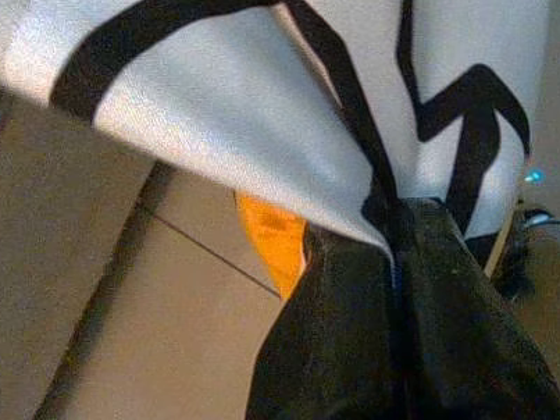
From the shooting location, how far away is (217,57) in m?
0.07

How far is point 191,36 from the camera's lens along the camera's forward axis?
7.3 centimetres

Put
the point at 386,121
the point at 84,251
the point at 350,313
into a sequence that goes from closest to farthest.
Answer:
the point at 350,313, the point at 386,121, the point at 84,251

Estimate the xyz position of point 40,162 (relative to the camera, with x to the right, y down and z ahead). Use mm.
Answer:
(-192, -39, 480)

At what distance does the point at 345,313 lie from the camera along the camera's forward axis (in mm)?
67

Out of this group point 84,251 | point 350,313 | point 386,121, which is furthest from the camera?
point 84,251

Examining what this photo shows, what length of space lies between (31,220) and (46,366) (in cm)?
31.3

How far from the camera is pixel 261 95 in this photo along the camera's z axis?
0.252 ft

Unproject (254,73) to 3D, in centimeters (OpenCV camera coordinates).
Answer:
(-0.3, -1.8, 7.6)

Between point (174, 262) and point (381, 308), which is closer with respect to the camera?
point (381, 308)

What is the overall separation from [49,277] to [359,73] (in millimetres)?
583

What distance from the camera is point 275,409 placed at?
64 mm

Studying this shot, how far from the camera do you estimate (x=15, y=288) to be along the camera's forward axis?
1.846 feet

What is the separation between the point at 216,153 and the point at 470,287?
3.6cm

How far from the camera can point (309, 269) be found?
0.07 meters

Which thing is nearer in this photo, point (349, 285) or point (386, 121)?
point (349, 285)

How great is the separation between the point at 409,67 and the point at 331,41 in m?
0.02

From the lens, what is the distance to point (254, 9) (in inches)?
3.05

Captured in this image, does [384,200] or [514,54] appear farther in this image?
[514,54]

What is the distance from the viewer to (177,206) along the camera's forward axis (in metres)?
0.65

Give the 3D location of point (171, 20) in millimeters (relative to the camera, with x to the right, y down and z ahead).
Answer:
(-14, -24, 73)

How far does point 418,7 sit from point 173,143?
49mm

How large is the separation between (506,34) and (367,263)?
2.45 inches
